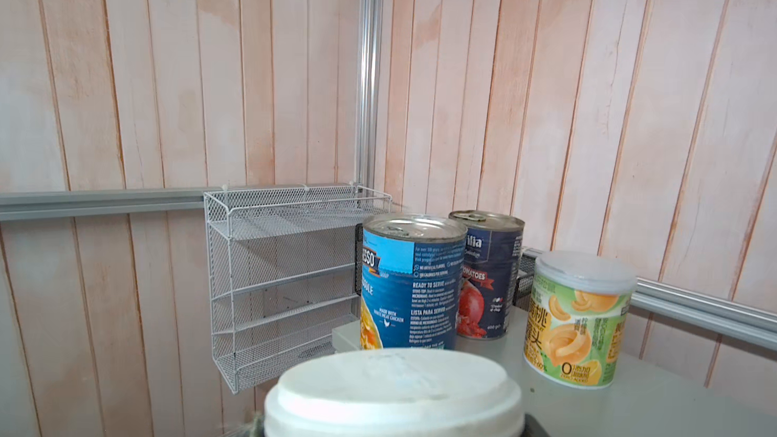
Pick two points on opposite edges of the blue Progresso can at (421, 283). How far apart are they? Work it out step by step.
Actual size ≈ 7.5 cm
Edges: (361, 280), (459, 285)
Size in pixels = √((459 - 361)² + (285 - 280)²) = 98 px
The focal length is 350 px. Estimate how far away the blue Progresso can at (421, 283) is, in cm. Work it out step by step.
Distance from the camera = focal length · actual size / size in pixels = 350 · 7.5 / 98 = 26.8 cm
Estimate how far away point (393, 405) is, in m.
0.069
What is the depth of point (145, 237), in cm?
57.1
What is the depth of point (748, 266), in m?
0.391
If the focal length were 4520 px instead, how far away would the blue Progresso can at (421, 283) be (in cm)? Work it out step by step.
Distance from the camera = focal length · actual size / size in pixels = 4520 · 7.5 / 98 = 345.9 cm
